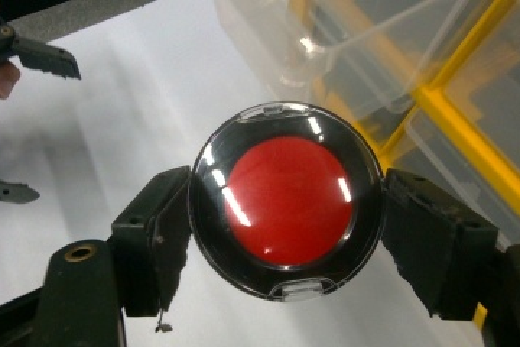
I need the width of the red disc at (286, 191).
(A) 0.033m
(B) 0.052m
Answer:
(A) 0.033m
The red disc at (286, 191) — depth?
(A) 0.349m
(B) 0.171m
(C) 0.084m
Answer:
(C) 0.084m
